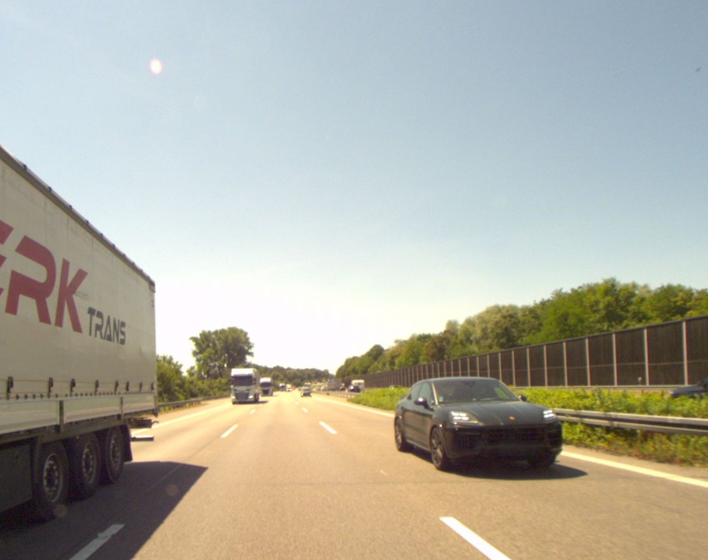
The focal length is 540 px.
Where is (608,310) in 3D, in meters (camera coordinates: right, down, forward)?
(28.85, 4.14, 68.92)

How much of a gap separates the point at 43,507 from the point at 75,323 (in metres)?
2.49

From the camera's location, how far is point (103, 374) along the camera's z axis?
777cm

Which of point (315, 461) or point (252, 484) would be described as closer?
point (252, 484)

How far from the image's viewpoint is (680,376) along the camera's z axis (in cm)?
4192

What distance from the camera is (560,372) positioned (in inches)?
2285

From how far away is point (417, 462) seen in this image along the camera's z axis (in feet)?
38.3

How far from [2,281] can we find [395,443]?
9569mm

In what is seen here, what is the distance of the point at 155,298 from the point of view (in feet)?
38.4

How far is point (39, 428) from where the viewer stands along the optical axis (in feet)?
17.8

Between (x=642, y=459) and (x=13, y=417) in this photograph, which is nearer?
(x=13, y=417)

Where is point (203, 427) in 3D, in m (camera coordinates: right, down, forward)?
(-6.80, 6.40, 22.36)

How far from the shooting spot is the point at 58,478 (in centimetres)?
596

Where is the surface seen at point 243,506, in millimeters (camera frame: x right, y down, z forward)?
(-1574, 3125, 6943)

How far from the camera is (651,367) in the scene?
4498 centimetres

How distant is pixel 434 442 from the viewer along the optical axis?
11600 mm

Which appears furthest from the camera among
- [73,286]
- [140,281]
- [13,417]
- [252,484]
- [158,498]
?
[140,281]

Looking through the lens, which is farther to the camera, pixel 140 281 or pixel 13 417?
pixel 140 281

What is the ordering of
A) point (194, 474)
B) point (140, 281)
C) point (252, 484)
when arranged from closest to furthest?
point (252, 484) < point (194, 474) < point (140, 281)

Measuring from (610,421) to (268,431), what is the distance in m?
11.6

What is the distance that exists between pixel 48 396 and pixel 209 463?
6263 mm

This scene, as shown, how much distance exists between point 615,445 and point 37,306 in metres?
11.8

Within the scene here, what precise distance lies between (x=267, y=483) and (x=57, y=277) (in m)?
4.77
